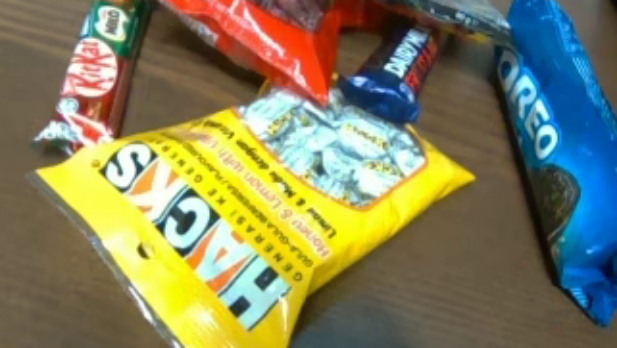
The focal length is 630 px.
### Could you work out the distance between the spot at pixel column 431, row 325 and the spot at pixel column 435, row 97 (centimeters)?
14.4cm

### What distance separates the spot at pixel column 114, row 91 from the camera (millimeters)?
278mm

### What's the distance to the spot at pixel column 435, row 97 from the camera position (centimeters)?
35.4cm

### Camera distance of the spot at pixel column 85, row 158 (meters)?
0.247m

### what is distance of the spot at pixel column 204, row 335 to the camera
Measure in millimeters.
214mm

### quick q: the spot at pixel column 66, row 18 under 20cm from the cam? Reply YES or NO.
NO

